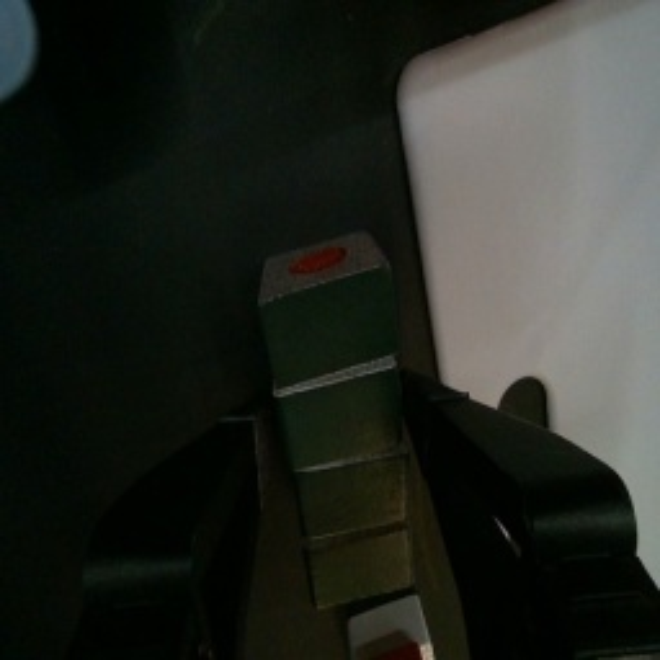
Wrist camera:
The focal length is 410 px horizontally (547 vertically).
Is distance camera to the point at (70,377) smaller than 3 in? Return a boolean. false
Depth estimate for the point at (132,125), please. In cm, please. 11.7 cm
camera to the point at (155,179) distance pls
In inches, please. 4.8 in
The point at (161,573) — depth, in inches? 2.7 in
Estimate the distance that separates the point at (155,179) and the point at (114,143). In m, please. 0.014 m
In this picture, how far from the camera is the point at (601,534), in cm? 7.2 cm
